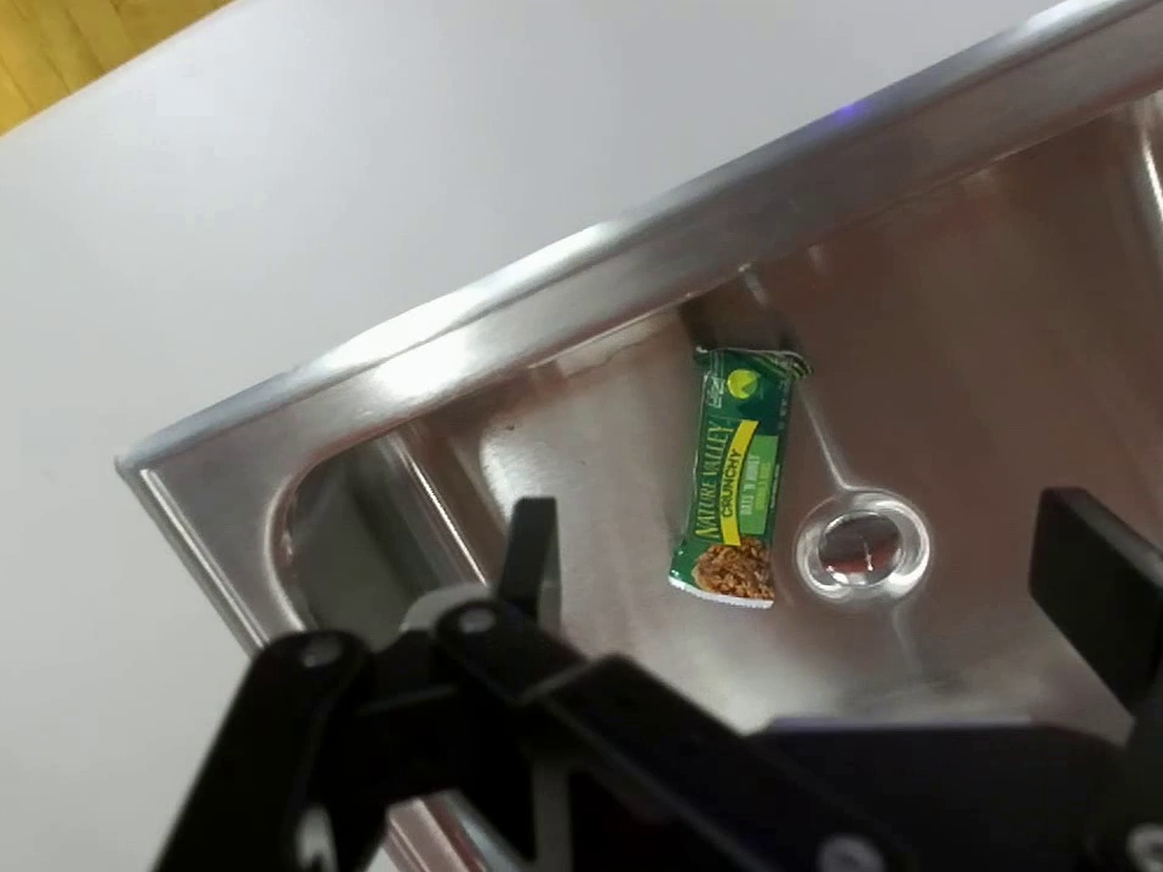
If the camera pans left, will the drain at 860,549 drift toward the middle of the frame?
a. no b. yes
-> a
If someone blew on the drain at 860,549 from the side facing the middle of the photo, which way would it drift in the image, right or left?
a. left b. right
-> b
